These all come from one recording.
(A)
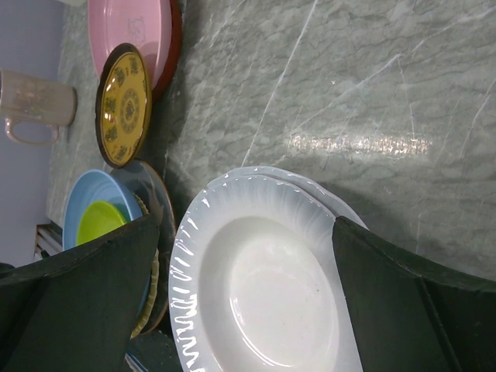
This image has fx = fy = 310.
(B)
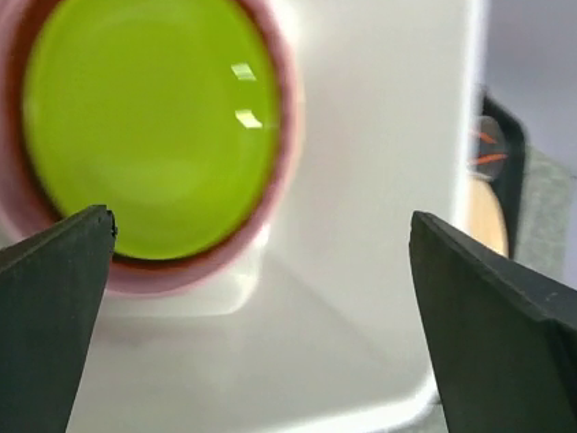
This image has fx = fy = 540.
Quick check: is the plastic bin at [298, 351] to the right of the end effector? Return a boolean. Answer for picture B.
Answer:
true
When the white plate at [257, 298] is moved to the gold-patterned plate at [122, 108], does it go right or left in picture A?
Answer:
left
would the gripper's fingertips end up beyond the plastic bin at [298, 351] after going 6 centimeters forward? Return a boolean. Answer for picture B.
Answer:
true
